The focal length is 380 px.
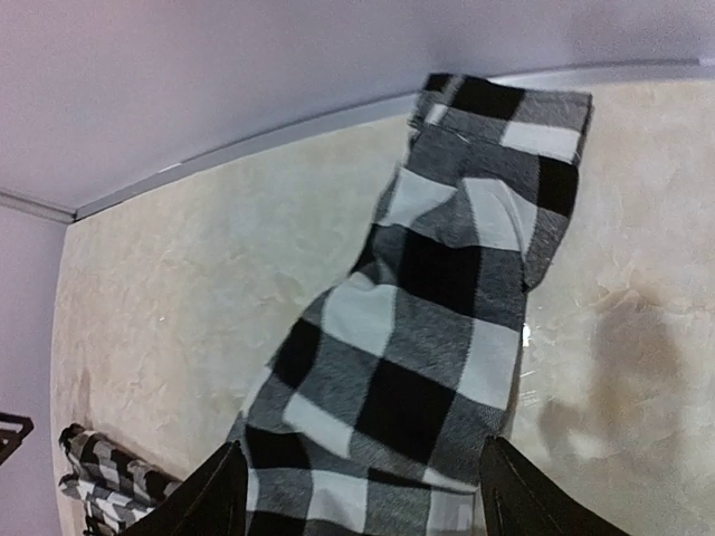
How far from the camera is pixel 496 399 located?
0.152 m

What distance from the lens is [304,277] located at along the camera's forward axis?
0.245m

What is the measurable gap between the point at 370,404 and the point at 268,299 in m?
0.121

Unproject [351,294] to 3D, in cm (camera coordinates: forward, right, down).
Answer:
(18.2, -0.4, 1.3)

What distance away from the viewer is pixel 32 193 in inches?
19.13

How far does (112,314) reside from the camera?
0.389m

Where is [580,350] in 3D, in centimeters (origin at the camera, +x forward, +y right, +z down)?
(15.5, 10.3, 3.9)

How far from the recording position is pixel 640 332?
0.141 m

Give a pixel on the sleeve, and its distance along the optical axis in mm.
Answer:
[447,303], 166 mm

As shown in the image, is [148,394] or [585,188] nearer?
[585,188]

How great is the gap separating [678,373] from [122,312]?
0.484 meters

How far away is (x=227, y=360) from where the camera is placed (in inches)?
10.57

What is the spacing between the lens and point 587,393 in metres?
0.149

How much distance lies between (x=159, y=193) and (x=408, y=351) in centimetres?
33.8

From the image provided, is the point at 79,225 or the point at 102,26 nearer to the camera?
the point at 102,26

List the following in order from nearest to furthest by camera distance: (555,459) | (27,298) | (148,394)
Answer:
(555,459) → (148,394) → (27,298)

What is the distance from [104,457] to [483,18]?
1.692 feet

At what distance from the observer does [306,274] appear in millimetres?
244
